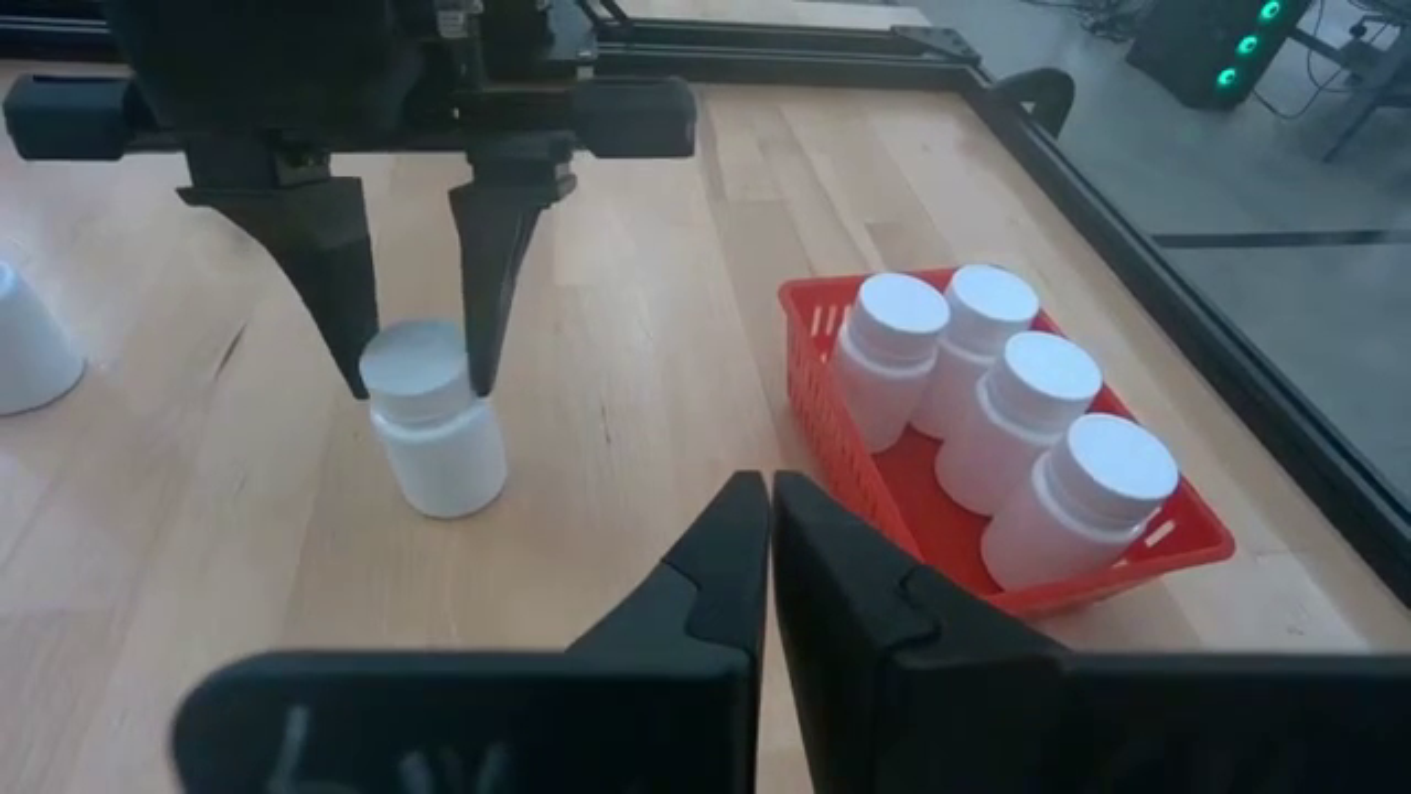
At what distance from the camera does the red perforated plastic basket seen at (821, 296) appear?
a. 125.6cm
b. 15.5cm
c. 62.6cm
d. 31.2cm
d. 31.2cm
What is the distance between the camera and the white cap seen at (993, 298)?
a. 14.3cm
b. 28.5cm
b. 28.5cm
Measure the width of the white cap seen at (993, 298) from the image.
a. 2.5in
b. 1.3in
b. 1.3in
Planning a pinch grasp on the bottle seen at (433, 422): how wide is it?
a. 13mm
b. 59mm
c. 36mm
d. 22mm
c. 36mm
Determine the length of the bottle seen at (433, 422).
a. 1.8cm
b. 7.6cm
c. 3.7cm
b. 7.6cm
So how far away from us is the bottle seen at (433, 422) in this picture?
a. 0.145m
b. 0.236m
b. 0.236m
